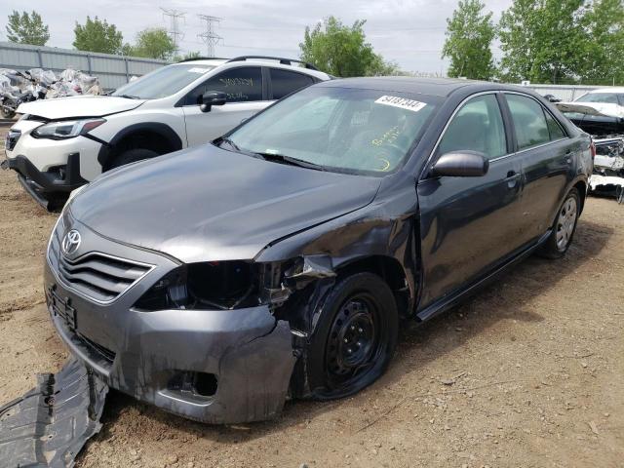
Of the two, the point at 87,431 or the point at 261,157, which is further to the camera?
the point at 261,157

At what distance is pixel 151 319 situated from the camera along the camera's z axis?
2.22 meters

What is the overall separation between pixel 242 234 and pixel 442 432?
1409mm

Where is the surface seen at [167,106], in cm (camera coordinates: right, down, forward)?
(-165, -145, 599)

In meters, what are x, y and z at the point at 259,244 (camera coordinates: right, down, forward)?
(-0.23, 0.04, 2.31)

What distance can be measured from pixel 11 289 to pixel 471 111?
364 centimetres

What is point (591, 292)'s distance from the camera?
455 cm

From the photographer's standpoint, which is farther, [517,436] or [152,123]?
[152,123]

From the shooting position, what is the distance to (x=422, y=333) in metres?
3.62

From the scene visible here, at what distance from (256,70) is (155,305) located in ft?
17.3

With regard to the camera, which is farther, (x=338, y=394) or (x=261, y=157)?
(x=261, y=157)

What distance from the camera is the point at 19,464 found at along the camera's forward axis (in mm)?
2176

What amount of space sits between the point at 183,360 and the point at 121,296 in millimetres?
389

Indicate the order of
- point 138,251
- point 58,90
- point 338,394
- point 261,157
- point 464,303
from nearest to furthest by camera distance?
point 138,251
point 338,394
point 261,157
point 464,303
point 58,90

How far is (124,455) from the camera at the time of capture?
235 centimetres

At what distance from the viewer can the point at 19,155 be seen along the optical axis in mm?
5473

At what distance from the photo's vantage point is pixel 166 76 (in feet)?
22.1

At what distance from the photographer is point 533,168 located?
4.12 metres

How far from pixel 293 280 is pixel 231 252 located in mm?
313

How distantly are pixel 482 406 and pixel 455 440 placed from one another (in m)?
0.36

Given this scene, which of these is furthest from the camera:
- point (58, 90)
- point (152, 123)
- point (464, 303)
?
point (58, 90)

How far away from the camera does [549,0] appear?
4212cm

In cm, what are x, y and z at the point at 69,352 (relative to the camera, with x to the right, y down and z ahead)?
(-131, 64, 284)
